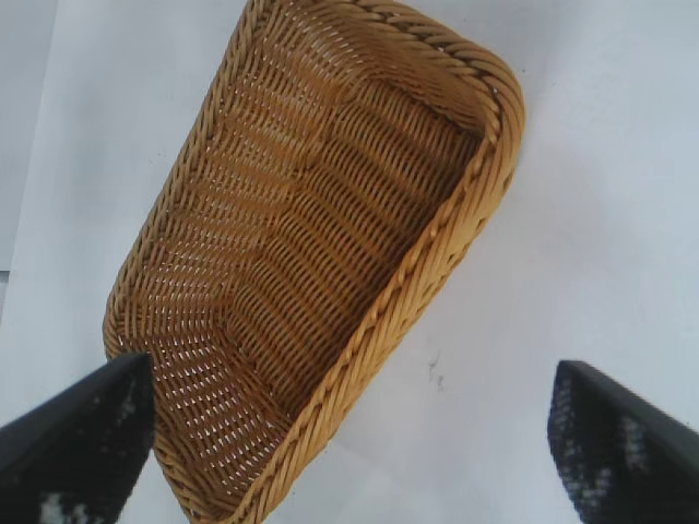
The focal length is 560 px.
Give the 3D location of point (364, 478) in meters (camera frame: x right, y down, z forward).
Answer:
(0.007, 0.135, 0.331)

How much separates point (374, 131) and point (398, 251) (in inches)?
3.06

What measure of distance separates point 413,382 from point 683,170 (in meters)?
0.171

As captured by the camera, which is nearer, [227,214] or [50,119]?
[227,214]

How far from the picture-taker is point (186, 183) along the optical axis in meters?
0.344

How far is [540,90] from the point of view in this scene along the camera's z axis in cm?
29.3

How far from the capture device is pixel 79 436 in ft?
0.298

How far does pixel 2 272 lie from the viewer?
64.0 centimetres

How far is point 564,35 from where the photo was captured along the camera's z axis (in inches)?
11.34

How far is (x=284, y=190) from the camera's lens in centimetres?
37.7

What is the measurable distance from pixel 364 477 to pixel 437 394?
71mm

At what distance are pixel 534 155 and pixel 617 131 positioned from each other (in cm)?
3.9

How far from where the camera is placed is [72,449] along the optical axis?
89 mm

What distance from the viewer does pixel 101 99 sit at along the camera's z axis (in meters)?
0.558

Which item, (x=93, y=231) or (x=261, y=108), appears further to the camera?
(x=93, y=231)

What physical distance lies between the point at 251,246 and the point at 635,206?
242 millimetres

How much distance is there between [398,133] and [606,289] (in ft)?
0.478

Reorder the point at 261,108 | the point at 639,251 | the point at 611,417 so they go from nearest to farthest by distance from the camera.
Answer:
the point at 611,417 → the point at 639,251 → the point at 261,108

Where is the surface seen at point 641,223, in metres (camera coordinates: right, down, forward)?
(0.131, -0.012, 0.258)

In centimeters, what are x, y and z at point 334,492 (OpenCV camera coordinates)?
(-1.1, 14.8, 34.2)

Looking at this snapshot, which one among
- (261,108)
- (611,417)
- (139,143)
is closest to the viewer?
(611,417)

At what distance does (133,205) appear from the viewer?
1.651 feet

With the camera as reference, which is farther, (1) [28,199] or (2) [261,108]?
(1) [28,199]
